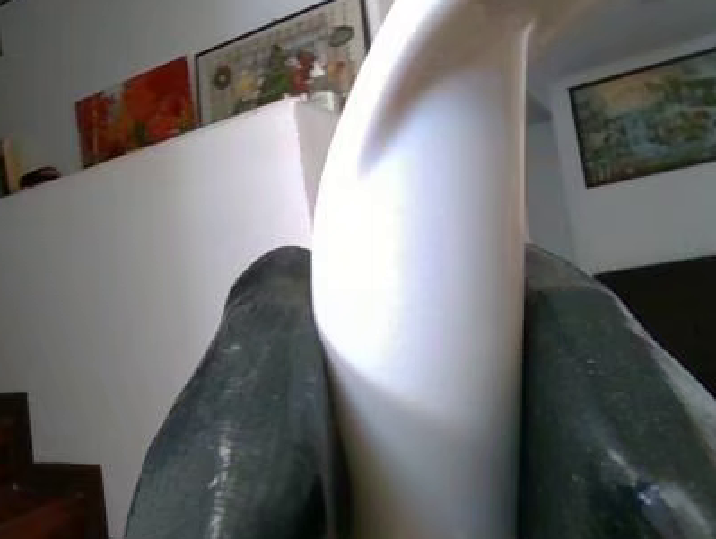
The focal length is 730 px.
Going straight from the surface at <463, 489> to the surface at <338, 250> covers 26 mm.
In the real scene, the surface at <329, 336> and the surface at <386, 297> are separated by 8 mm, point to point.
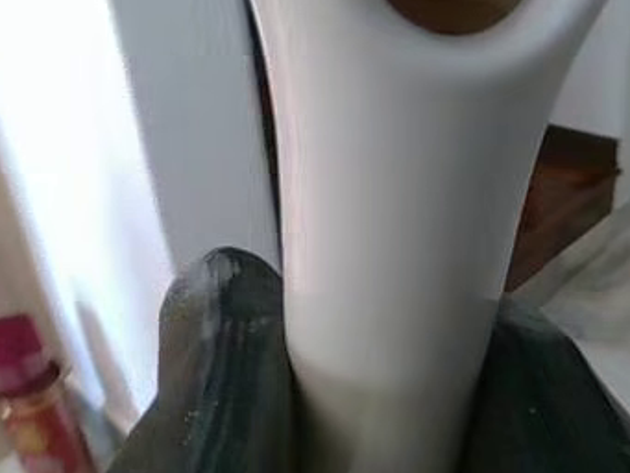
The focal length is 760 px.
Going straight from the surface at <36, 266> to the surface at <427, 470> covers 1143 mm.
In the real scene, the surface at <172, 60> and the surface at <459, 222> are separated by 722 mm, point to point.
